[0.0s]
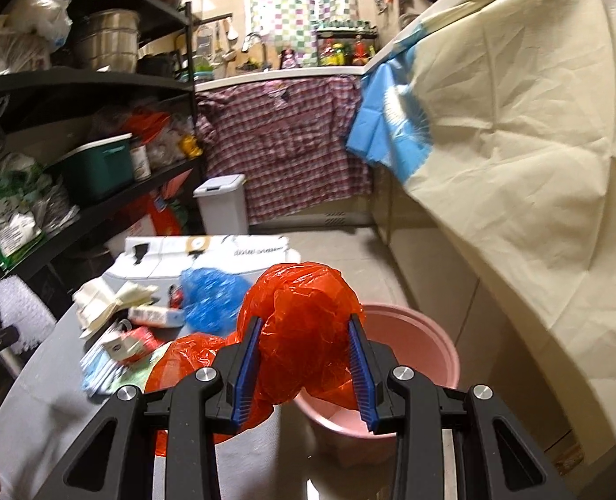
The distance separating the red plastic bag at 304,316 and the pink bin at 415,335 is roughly 388 mm.
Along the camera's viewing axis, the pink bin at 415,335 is 423 mm out.
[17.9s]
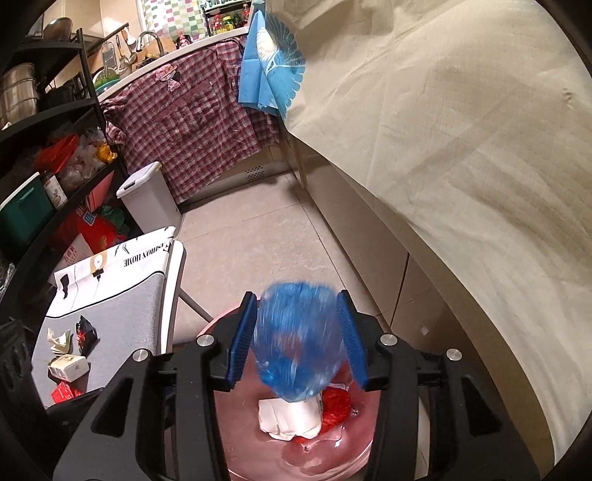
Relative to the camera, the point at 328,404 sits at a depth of 331 mm.
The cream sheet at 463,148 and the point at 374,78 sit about 85 mm from each other.
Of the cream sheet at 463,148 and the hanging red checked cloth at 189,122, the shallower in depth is the cream sheet.
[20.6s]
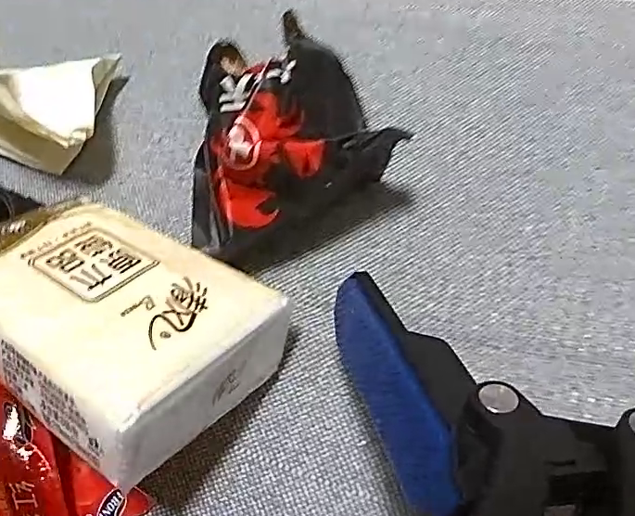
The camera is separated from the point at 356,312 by 117 mm.
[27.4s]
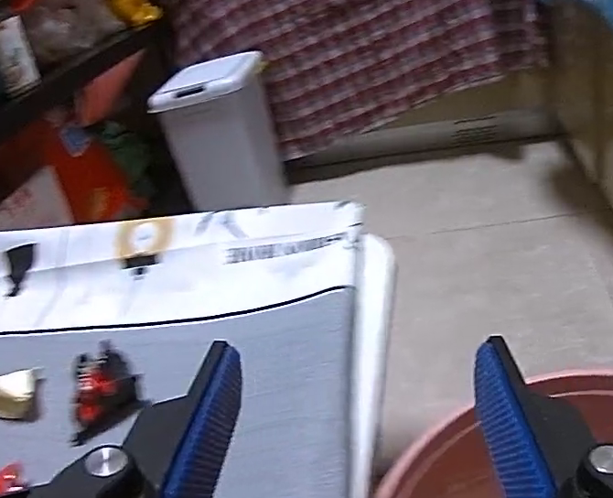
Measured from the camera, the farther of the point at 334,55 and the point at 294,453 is the point at 334,55.
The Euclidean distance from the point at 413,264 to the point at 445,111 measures 458 mm.
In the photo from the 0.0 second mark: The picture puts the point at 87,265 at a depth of 625 mm.
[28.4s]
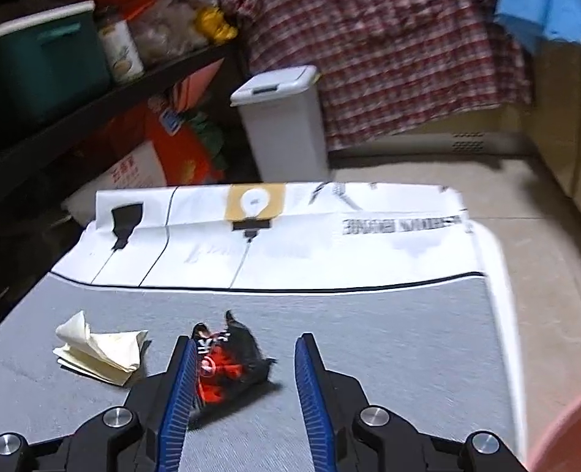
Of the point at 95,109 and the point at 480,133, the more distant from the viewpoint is the point at 480,133.
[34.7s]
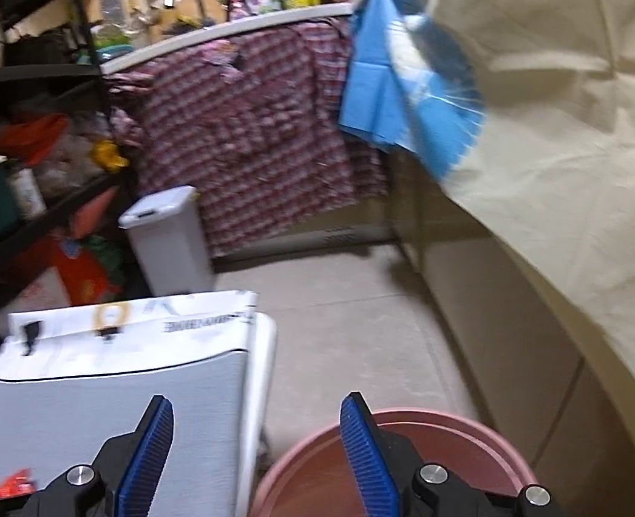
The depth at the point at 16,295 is 592 mm.
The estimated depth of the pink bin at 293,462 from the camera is 304 mm.
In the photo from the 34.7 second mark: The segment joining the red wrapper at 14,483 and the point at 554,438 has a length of 555 mm.
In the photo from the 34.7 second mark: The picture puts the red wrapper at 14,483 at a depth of 208 mm.
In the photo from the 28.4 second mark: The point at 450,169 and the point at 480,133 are 167 mm apart.
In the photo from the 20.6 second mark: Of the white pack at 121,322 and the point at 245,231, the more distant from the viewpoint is the point at 245,231.
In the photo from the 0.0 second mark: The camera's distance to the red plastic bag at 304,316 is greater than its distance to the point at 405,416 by 42 mm.
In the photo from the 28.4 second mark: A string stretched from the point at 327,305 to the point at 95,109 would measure 457 mm.
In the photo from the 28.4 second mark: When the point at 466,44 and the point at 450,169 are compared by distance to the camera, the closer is the point at 466,44.
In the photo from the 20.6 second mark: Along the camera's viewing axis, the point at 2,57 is 222 mm out.
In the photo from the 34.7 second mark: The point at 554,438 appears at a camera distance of 317 mm.
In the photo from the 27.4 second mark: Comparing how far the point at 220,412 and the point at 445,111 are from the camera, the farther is the point at 445,111.
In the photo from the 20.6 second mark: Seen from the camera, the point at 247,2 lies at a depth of 201 mm.
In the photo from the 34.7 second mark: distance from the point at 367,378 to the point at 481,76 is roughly 629 mm
